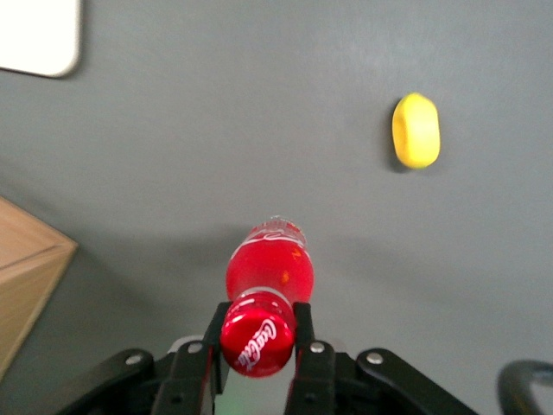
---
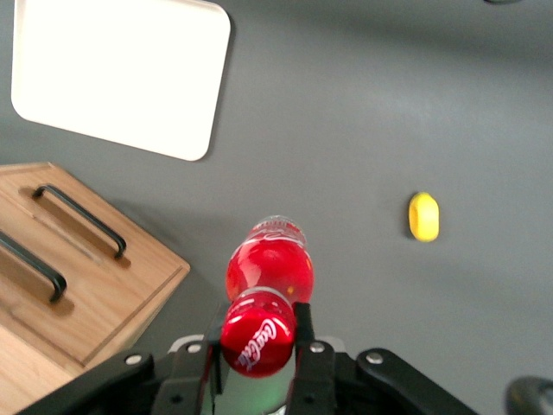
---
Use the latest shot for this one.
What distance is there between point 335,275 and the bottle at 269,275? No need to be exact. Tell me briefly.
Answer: It comes to 0.51 meters.
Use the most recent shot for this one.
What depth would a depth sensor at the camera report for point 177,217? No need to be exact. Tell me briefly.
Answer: That's 0.65 meters.
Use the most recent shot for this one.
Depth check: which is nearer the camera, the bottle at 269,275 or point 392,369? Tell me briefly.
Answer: Looks like point 392,369.
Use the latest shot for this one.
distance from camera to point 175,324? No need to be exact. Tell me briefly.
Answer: It's roughly 0.70 meters from the lens.
